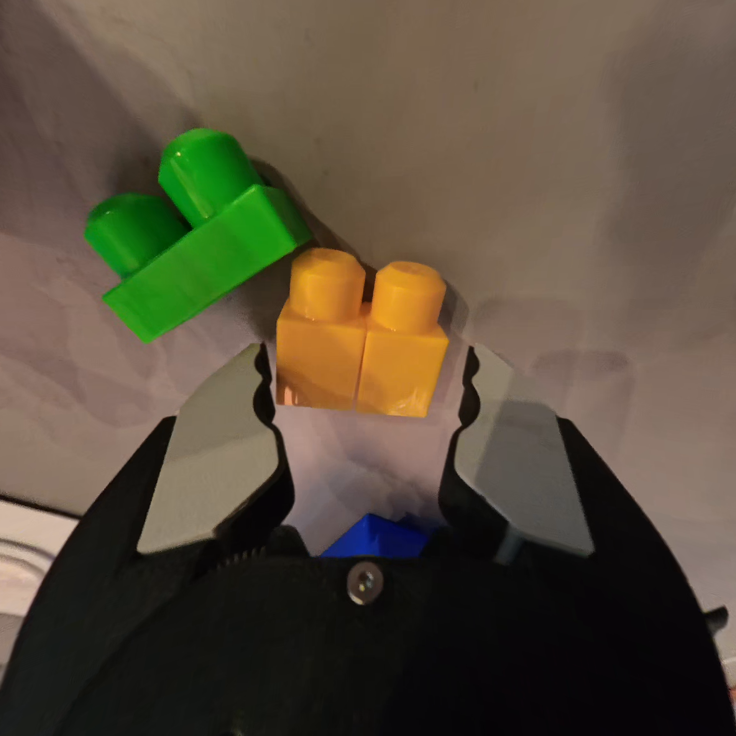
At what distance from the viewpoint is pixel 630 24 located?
0.307 feet

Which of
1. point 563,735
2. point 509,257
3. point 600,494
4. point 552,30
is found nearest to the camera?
point 563,735

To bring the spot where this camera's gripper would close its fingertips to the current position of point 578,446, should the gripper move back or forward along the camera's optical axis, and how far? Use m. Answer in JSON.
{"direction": "back", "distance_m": 0.065}

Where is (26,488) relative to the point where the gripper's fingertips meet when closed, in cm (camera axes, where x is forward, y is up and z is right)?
(4.5, -8.3, -20.7)

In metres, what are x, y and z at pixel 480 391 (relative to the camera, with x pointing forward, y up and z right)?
(0.095, -0.007, 0.035)

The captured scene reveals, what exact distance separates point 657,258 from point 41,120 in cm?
23.4

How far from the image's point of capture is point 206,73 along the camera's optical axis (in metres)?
0.094

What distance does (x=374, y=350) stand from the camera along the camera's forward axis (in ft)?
0.379

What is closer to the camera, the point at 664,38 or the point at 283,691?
the point at 283,691

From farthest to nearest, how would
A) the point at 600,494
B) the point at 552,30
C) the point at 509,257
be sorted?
the point at 509,257, the point at 552,30, the point at 600,494

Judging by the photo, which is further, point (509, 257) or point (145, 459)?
point (509, 257)

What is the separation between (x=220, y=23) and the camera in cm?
8.8

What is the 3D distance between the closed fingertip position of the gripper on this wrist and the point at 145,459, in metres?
0.093

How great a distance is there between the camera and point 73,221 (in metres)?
0.113

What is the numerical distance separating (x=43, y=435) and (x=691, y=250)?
1.075ft

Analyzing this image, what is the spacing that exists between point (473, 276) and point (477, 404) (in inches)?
2.65

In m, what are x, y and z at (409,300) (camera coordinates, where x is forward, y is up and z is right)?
(0.108, 0.024, 0.015)

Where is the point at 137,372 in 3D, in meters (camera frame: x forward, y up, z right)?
(0.149, -0.002, -0.112)

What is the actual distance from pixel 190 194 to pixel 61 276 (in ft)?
0.264

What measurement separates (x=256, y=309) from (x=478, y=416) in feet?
0.335

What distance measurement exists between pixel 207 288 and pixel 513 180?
4.53 inches

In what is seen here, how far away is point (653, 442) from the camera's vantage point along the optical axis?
0.201 meters

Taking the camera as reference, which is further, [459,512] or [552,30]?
[552,30]

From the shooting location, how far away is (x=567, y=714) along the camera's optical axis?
0.123 feet

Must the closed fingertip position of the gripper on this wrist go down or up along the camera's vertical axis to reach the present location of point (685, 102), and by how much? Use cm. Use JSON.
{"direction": "up", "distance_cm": 8.0}

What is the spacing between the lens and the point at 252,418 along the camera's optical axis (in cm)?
8.5

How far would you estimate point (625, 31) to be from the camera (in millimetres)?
94
